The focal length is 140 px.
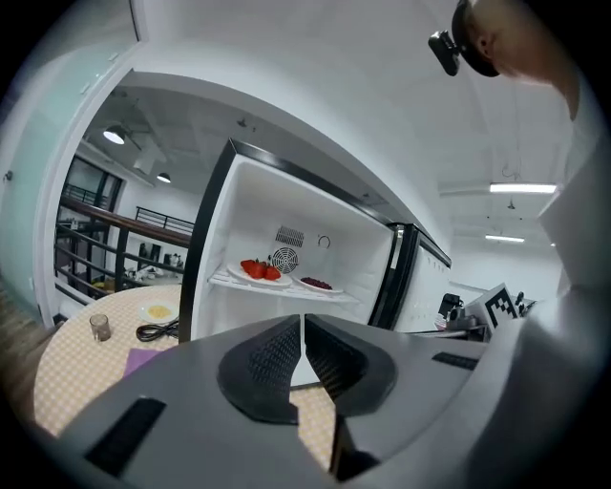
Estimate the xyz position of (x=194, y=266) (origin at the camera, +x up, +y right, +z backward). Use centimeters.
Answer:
(-3.1, -14.6, -16.3)

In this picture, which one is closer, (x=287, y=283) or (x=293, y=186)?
(x=293, y=186)

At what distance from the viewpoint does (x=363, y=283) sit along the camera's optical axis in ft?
1.167

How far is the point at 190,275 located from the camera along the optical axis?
161mm

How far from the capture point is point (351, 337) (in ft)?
0.215

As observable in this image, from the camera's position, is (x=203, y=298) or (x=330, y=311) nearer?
(x=203, y=298)

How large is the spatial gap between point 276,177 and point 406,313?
40.1cm

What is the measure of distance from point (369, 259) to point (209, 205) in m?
0.360

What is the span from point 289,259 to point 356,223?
0.211m

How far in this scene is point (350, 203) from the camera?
0.835 ft

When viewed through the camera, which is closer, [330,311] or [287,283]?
[287,283]

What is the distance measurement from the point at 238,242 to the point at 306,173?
25.3 cm

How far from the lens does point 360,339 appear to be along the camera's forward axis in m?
0.062

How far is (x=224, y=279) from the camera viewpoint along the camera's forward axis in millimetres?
226

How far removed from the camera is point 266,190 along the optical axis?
255 mm

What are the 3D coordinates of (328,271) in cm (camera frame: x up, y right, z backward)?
(-9.5, 8.3, -48.3)

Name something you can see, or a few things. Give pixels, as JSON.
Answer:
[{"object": "small plate", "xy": [157, 311]}, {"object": "black cable", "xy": [157, 331]}]

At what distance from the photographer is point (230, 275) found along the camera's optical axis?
247 millimetres
